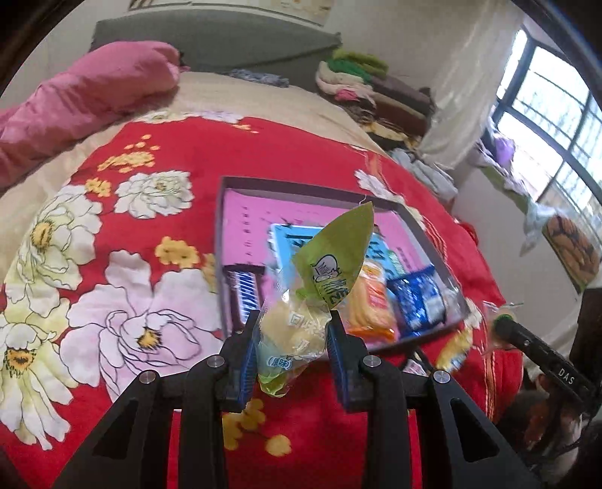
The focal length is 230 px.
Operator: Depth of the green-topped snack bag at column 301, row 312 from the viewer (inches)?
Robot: ~4.2 inches
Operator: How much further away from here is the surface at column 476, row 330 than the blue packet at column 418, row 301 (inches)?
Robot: ~1.9 inches
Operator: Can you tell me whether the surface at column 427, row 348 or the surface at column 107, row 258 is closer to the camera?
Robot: the surface at column 107, row 258
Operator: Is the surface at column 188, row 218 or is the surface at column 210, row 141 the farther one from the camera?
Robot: the surface at column 210, row 141
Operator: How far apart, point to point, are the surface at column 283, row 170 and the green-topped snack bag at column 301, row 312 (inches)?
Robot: ~12.9 inches
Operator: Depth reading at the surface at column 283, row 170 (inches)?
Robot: ~15.0 inches
